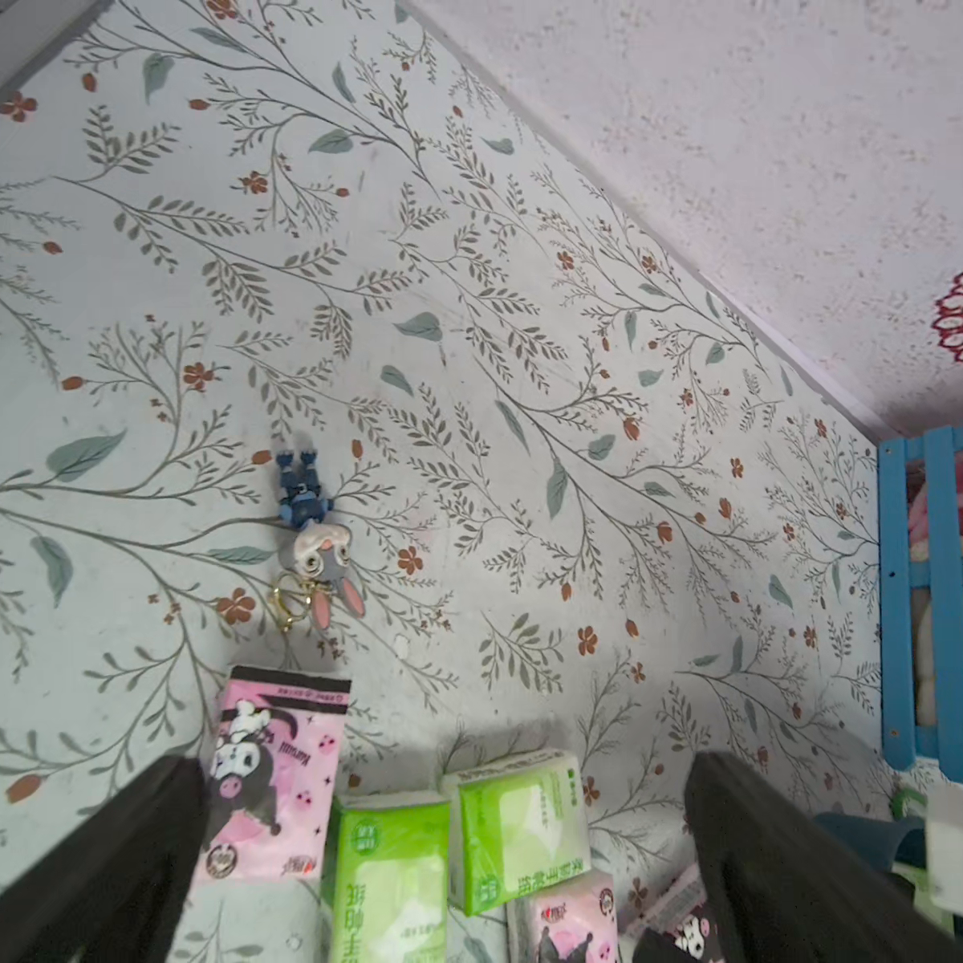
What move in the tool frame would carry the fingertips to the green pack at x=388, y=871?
The gripper should go 3.1cm to the left, 15.9cm down and 7.3cm forward.
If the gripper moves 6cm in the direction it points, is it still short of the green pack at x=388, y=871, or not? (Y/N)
Y
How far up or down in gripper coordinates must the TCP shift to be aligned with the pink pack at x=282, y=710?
For the arm to point straight at the pink pack at x=282, y=710, its up/down shift in the gripper's own frame is 9.8cm down.
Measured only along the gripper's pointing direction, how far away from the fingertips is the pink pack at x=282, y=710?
10.0cm in the pointing direction.
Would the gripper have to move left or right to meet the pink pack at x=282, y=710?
That's left.
